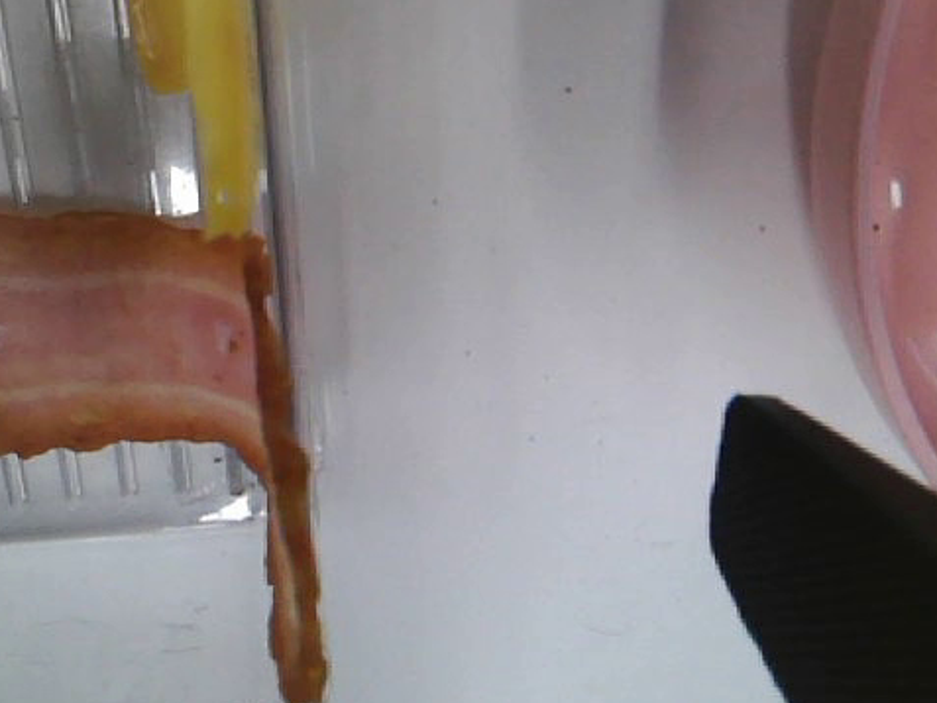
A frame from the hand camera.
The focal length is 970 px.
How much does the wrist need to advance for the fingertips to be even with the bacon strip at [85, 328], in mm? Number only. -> 59
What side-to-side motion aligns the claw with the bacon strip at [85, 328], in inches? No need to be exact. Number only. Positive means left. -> +2
